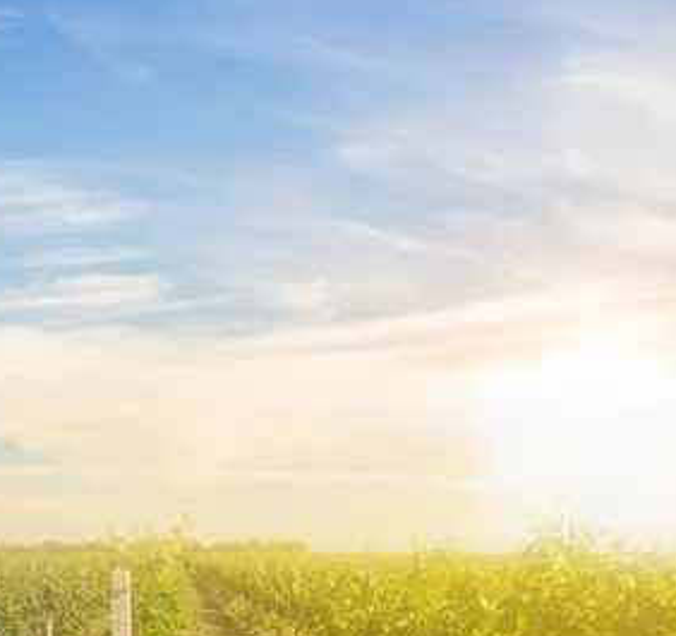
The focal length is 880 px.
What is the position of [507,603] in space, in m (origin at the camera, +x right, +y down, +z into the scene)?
(1.73, 3.09, 9.96)

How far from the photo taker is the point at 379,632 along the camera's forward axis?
600 inches

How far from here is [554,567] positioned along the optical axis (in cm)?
940

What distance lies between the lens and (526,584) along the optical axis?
10101 millimetres

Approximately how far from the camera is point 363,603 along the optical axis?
17.6 m

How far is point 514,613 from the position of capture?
9596 mm

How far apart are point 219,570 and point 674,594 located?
1731 inches

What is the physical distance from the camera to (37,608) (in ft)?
71.8

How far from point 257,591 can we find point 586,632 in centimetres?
2446

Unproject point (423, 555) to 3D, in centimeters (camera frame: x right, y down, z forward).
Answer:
(158, 481, 1832)

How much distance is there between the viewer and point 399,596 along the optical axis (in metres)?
16.2

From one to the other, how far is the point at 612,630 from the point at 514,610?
1965 millimetres

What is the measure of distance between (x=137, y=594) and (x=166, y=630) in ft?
3.62

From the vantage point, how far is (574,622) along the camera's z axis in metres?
8.24

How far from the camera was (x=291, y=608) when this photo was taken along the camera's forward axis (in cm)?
2357

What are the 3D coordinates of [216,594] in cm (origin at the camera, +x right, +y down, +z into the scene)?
(-610, 1367, 4310)
